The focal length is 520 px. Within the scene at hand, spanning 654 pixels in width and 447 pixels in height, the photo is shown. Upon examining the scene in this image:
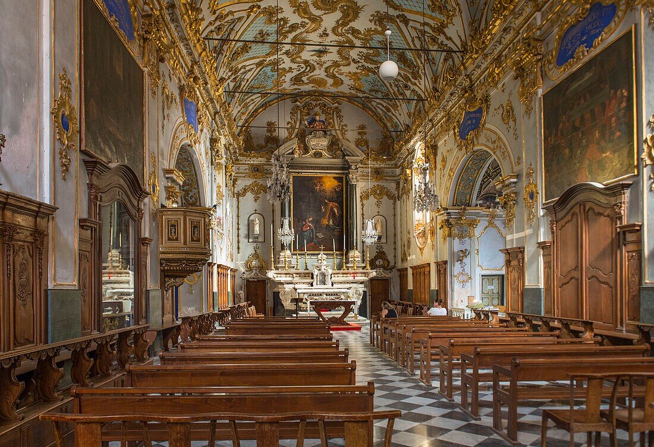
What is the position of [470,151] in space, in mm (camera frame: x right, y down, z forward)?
(4326, -2185, 15766)

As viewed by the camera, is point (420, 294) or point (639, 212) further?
point (420, 294)

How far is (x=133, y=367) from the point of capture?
474 centimetres

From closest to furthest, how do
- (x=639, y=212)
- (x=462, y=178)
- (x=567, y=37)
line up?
(x=639, y=212) → (x=567, y=37) → (x=462, y=178)

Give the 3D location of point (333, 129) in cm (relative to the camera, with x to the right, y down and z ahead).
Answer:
(31, -463, 2580)

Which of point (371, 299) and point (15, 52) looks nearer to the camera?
point (15, 52)

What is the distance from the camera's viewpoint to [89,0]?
25.6ft

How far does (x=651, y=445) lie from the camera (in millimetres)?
4621

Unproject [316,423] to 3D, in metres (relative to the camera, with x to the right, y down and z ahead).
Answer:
(-0.09, 1.61, 4.20)

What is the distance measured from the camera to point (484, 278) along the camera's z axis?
62.7ft

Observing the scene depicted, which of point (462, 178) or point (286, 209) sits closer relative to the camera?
point (462, 178)

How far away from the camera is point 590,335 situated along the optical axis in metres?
9.05

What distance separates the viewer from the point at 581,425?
4.21 m

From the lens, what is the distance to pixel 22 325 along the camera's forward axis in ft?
18.6

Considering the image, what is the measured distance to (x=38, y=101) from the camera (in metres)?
6.33

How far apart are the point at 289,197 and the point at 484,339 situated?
1831 cm

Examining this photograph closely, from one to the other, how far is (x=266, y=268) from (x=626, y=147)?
18.8m

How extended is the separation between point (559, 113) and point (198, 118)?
1033cm

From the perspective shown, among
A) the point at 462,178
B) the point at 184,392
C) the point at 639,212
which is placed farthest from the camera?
the point at 462,178

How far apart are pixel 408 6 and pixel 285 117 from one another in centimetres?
1114

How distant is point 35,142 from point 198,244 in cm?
559

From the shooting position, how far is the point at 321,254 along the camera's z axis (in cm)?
2398

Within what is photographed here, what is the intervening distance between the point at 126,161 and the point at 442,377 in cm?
650
